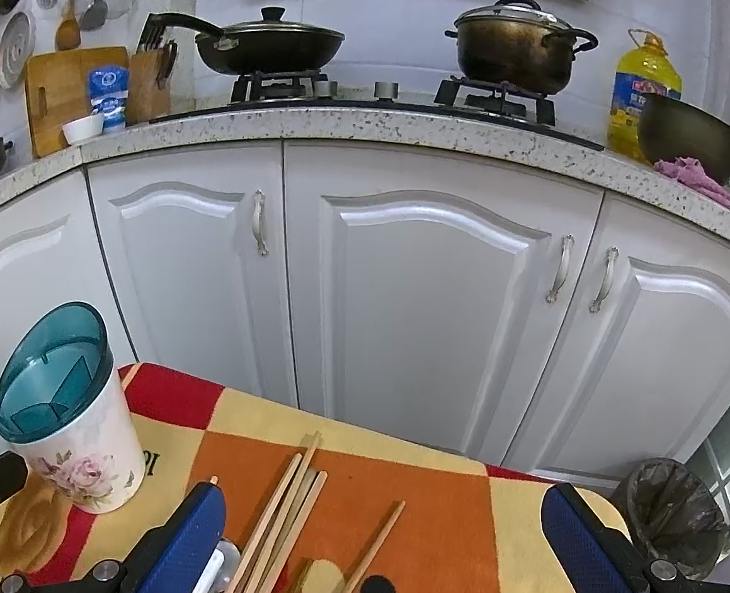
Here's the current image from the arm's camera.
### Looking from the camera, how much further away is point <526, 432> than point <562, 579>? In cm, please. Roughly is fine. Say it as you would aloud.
Forty-five centimetres.

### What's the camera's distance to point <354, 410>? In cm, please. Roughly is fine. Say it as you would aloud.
Seventy-five centimetres.

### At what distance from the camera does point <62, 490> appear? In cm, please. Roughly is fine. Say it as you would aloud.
Twenty-one centimetres.

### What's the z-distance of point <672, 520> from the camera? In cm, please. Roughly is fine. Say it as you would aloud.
Fifty-two centimetres.

